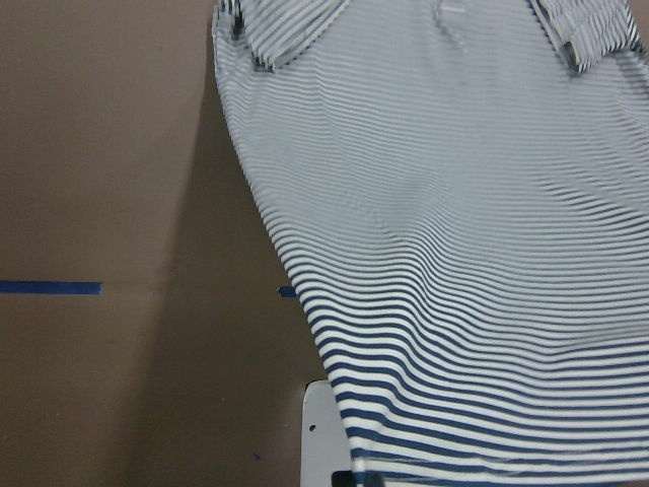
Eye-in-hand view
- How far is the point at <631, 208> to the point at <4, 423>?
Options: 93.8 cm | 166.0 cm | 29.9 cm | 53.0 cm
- 53.0 cm
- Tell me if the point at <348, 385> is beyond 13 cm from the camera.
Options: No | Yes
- Yes
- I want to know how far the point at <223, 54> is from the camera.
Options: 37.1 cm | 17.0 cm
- 37.1 cm
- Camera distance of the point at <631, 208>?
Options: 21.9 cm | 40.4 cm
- 40.4 cm
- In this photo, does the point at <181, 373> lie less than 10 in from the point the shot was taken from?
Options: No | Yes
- No
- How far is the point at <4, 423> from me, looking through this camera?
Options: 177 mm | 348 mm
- 348 mm
